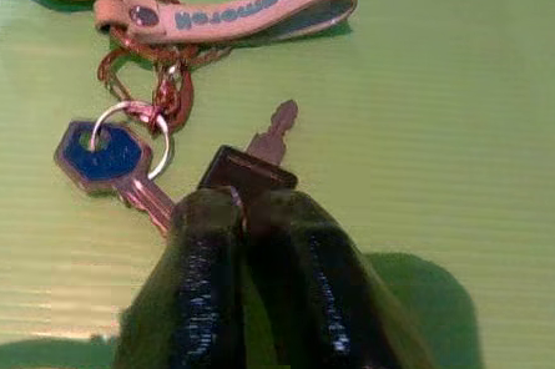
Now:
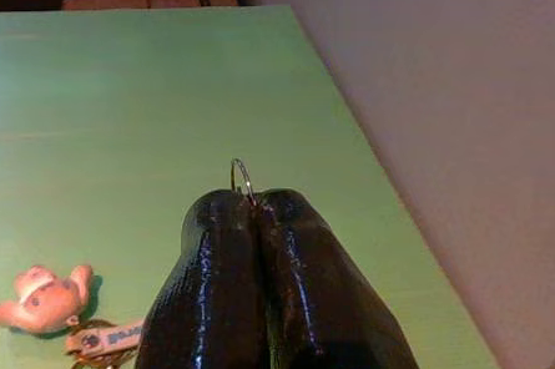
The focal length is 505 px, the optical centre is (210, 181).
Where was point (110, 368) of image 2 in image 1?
[176, 68]
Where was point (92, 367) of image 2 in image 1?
[144, 61]
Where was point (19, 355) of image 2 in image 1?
[10, 28]
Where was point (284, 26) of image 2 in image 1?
out of view
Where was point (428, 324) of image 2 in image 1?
out of view
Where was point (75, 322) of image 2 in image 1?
out of view
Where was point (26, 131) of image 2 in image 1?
out of view
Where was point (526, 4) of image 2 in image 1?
out of view
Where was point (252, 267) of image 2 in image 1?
on the gripper
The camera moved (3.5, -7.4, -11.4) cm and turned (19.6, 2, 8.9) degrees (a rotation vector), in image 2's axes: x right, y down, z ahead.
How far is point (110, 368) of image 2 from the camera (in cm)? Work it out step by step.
Same point in image 1: (176, 68)
Lens distortion: small
With the camera's turn undone = (176, 68) rotated by (-19.6, -2, -8.9) degrees = (155, 250)
Parallax in y = 250 − 368 = -118 px
Pixels from centre = 250 − 181 = 69 px
Depth = (focal length × move down − pixels from centre × move ahead) / parallax = (505 × (-7.4) − 69 × (-11.4)) / (-118) = (-3737 − (-786.6)) / (-118) = -2950.4 / (-118) = 25.0 cm
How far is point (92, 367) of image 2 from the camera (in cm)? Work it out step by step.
Same point in image 1: (144, 61)
Lens distortion: small
With the camera's turn undone = (144, 61) rotated by (-19.6, -2, -8.9) degrees = (123, 248)
Parallax in y = 248 − 367 = -119 px
Pixels from centre = 248 − 181 = 67 px
Depth = (focal length × move down − pixels from centre × move ahead) / parallax = (505 × (-7.4) − 67 × (-11.4)) / (-119) = (-3737 − (-763.8)) / (-119) = -2973.2 / (-119) = 25.0 cm
